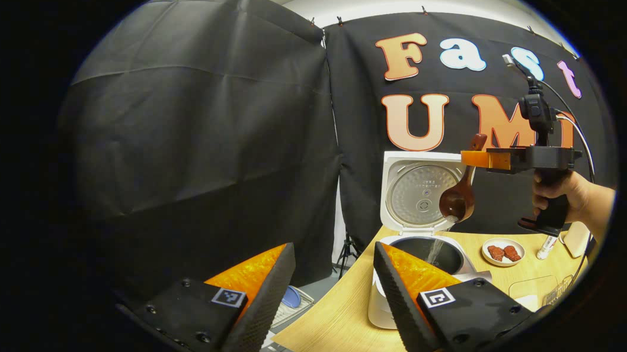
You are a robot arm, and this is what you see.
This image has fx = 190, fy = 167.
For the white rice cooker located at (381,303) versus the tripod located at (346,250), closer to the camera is the white rice cooker.
